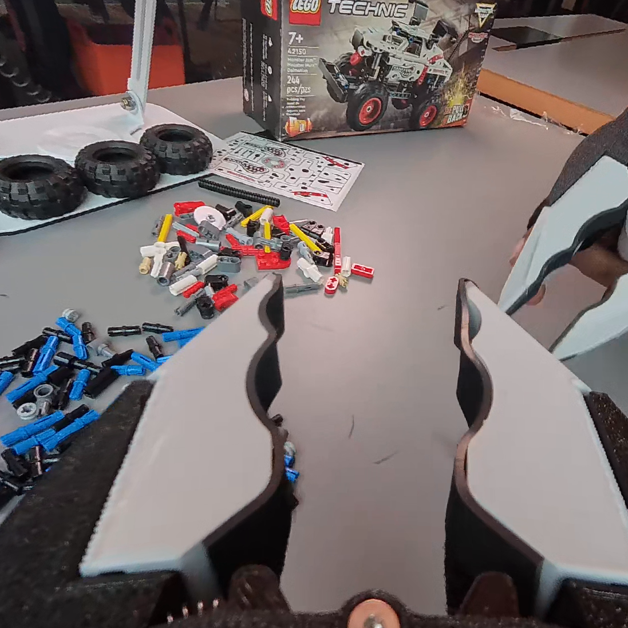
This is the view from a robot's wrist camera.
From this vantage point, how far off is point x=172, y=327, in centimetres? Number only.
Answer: 27.9
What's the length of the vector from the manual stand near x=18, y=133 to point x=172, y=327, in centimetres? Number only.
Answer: 27.3
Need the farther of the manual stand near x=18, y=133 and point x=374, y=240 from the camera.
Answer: manual stand near x=18, y=133
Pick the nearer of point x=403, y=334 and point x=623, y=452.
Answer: point x=623, y=452
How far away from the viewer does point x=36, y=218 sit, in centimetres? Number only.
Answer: 33.7
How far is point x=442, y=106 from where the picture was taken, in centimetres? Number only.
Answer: 54.7
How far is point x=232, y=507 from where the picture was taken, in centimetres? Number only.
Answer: 7.0
